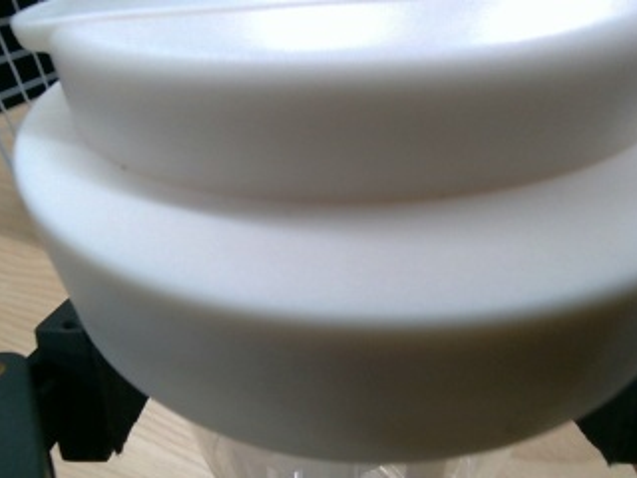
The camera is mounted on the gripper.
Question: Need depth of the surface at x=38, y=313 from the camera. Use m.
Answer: I'd say 0.272 m.

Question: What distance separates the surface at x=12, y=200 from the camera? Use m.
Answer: I'd say 0.382 m.

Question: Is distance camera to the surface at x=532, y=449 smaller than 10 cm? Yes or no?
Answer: No

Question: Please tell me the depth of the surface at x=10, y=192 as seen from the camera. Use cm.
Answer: That's 39.3 cm.

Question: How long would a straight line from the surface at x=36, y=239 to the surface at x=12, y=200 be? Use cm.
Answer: That's roughly 8.1 cm.

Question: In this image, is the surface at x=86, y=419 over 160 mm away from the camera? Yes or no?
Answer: No

